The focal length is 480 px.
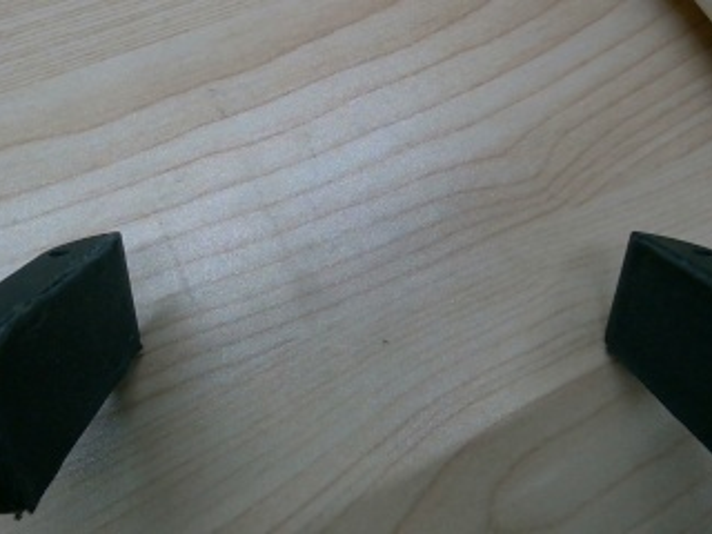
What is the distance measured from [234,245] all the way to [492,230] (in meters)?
0.056

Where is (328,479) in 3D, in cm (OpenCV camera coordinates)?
(-0.5, 3.8, 8.6)

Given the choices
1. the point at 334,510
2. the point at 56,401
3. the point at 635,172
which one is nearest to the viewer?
the point at 56,401

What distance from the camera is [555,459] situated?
89mm

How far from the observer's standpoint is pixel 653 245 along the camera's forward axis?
0.253ft

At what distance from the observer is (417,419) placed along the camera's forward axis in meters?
0.091

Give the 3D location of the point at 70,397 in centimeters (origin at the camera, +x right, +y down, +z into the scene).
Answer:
(-4.0, 1.8, 6.6)

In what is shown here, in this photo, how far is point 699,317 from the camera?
0.070 meters

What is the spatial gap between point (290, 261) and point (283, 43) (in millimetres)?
62

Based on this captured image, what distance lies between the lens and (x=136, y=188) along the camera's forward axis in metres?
0.106

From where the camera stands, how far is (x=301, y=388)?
0.301ft

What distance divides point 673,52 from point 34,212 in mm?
163

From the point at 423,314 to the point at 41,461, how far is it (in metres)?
0.068

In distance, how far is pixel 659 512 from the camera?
3.41 inches

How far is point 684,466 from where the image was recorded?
9.0 cm

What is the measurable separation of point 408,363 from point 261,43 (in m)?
0.089

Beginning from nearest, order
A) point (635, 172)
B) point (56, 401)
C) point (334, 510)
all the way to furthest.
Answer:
point (56, 401), point (334, 510), point (635, 172)

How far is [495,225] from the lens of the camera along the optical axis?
0.107m

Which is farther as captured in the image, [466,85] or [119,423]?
[466,85]

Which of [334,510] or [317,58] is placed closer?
[334,510]

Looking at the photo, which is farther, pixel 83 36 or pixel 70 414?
pixel 83 36

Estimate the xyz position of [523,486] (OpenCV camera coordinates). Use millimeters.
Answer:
(30, 39, 87)
